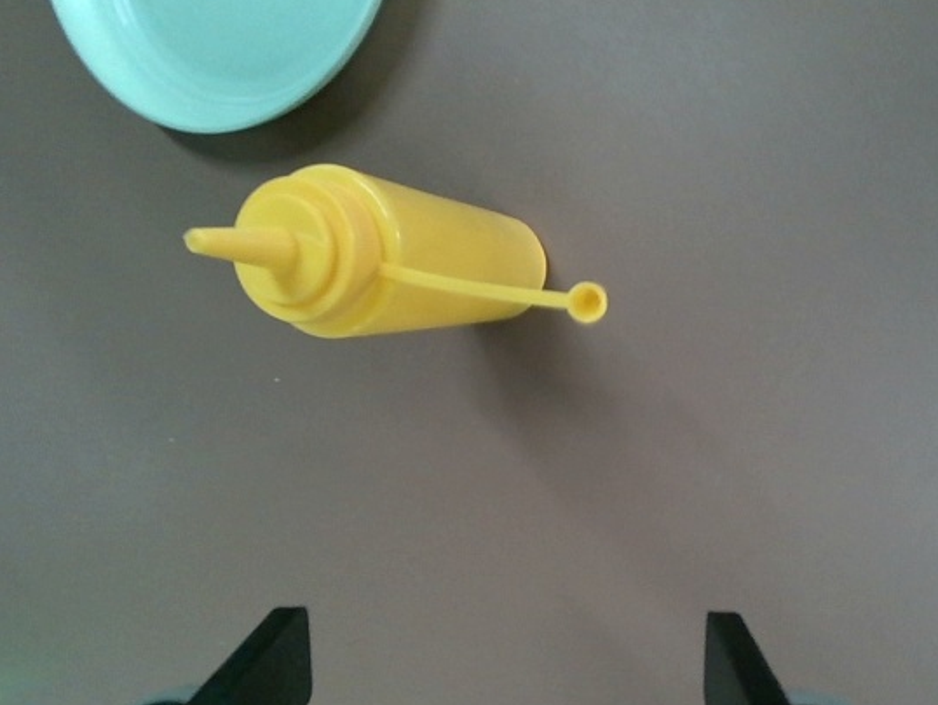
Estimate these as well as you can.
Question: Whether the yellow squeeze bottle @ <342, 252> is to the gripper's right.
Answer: No.

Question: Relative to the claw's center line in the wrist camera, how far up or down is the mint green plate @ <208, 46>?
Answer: I'd say 0.207 metres up.

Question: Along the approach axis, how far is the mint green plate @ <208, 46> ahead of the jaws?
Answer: Roughly 0.199 metres ahead of the tips.

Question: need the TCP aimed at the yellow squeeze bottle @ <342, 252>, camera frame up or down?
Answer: Go up.

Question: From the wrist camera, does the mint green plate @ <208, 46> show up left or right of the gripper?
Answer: Easy: left.

